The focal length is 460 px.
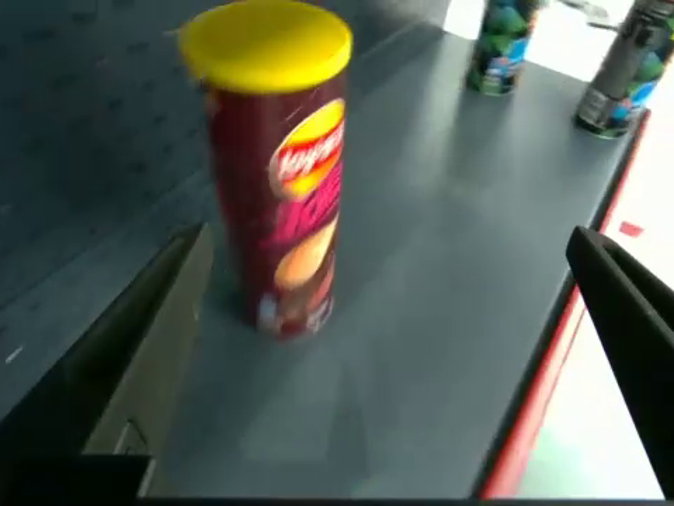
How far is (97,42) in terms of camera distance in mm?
273

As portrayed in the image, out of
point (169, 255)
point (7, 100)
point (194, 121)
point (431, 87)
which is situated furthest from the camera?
point (431, 87)

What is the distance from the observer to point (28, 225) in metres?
0.285

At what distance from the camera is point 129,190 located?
0.336 m

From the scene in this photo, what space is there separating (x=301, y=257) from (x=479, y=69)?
1.296ft

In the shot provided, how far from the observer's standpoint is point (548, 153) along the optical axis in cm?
48.9

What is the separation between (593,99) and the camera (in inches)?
19.57

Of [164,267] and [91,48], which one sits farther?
[91,48]

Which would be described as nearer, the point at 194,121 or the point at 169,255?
the point at 169,255

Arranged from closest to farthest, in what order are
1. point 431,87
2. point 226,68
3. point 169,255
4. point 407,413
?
1. point 169,255
2. point 226,68
3. point 407,413
4. point 431,87

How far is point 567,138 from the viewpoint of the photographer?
20.01 inches

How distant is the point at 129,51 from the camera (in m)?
0.292

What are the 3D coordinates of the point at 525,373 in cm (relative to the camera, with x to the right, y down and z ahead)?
(13.5, 8.6, 32.2)

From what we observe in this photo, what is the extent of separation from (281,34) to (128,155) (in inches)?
6.83

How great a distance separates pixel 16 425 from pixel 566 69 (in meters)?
0.703

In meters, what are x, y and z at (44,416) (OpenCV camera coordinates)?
(-0.045, 0.025, 0.072)

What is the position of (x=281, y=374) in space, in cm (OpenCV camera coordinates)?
(-3.8, 8.5, 32.2)

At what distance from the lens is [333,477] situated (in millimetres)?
278

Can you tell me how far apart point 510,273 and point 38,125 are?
13.54 inches

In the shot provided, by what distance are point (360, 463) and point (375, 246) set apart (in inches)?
7.07

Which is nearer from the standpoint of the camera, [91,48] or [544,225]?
[91,48]

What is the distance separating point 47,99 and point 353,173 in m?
0.268

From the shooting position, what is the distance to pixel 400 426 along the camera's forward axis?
298mm
